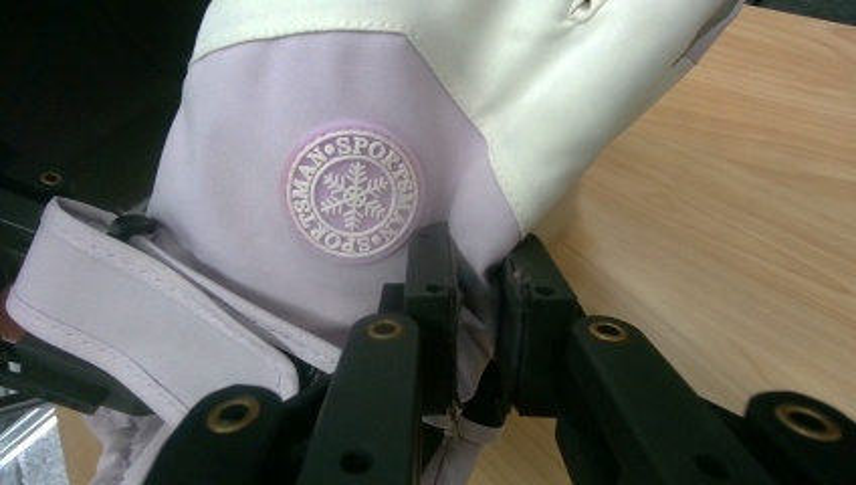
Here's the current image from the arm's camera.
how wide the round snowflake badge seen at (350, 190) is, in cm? roughly 2.7 cm
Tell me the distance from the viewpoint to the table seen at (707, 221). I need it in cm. That's 26.1 cm.
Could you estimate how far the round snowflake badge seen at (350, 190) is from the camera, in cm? About 8.9 cm from the camera.
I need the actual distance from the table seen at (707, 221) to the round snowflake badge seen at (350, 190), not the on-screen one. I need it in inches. Estimated: 9.9 in.
